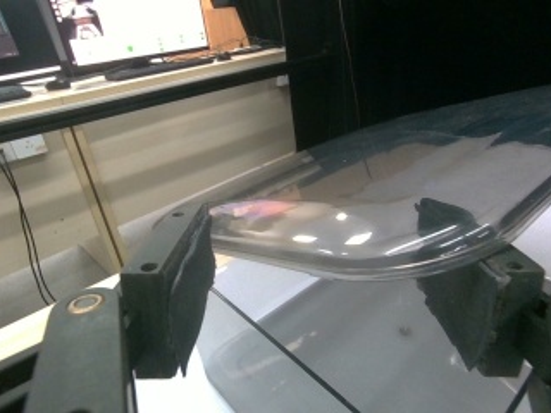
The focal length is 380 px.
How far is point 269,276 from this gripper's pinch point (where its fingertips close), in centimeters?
20.9

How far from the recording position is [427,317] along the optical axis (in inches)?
10.01

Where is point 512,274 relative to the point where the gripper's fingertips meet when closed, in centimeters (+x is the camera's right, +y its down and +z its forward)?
(3.1, 0.4, -4.9)

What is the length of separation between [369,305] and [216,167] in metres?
1.41

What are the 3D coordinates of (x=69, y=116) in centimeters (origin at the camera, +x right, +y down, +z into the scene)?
(-48.3, -21.2, 87.6)

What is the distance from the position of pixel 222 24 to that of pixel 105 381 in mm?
2050

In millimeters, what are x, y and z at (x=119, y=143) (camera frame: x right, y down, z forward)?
(-555, -224, 1332)

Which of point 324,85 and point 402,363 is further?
point 324,85

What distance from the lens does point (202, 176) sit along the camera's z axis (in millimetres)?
1594

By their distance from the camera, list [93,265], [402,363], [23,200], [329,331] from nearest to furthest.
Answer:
[402,363], [329,331], [23,200], [93,265]

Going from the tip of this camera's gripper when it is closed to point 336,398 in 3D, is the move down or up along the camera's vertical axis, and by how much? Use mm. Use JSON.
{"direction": "down", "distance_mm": 100}

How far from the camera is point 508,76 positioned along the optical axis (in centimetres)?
115.9

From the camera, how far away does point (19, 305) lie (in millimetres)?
1447

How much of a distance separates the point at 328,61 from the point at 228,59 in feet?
1.58

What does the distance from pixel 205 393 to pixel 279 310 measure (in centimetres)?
7.8

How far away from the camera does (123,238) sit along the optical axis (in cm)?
144.8

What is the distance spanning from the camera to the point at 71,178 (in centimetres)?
124.4

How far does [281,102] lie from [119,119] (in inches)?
29.16

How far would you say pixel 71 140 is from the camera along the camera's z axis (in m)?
1.22

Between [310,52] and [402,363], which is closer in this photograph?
[402,363]

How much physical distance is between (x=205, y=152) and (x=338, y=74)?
0.61 m

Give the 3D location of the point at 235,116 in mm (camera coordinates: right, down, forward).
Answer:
(-173, -387, 1605)

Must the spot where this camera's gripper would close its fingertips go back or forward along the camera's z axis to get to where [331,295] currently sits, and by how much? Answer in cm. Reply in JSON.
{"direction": "forward", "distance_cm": 17.2}

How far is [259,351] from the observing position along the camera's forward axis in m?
0.24

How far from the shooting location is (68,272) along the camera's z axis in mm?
1561

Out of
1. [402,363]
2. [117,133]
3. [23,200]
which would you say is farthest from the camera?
[117,133]
